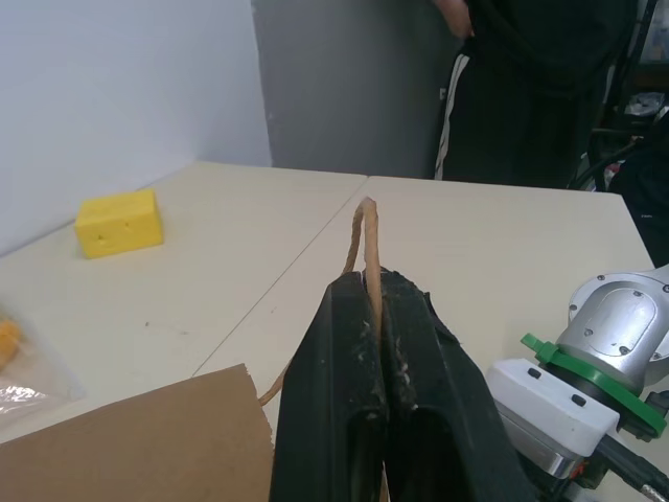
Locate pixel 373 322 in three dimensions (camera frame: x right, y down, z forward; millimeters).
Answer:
(7, 12, 70)

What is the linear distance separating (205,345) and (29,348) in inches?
6.54

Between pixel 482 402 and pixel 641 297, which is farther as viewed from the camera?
pixel 641 297

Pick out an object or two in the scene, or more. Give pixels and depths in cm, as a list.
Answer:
- person [533,85]: 87.1 cm

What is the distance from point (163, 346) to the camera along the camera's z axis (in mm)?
397

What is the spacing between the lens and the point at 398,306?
0.239ft

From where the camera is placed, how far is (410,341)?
0.066 m

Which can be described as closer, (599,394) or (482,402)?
(482,402)

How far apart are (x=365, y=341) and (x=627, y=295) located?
0.782ft

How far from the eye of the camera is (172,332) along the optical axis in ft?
1.360

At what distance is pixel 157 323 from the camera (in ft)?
1.401

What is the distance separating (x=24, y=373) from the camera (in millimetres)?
359

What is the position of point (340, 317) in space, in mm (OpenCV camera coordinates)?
(1, 11, 70)

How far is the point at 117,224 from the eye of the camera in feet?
1.759

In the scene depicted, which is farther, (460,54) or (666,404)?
(460,54)

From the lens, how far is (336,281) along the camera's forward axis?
3.13 inches

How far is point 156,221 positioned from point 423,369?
554 mm

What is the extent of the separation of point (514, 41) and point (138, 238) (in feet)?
2.681
